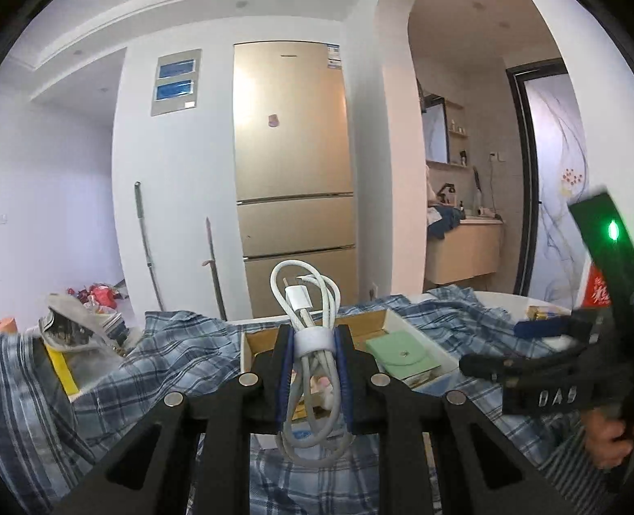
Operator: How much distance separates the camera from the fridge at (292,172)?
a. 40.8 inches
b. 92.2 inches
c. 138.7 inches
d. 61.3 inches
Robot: a. 40.8 inches
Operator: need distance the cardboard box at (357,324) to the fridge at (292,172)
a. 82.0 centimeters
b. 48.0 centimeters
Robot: a. 82.0 centimeters
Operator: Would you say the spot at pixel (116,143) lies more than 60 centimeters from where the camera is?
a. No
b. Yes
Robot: b. Yes
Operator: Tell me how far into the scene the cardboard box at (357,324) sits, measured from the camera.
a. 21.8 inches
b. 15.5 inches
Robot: b. 15.5 inches
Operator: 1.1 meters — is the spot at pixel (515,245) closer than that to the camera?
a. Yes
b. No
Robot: b. No
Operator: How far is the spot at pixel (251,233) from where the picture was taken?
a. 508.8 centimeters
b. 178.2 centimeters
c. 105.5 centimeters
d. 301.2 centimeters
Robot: c. 105.5 centimeters
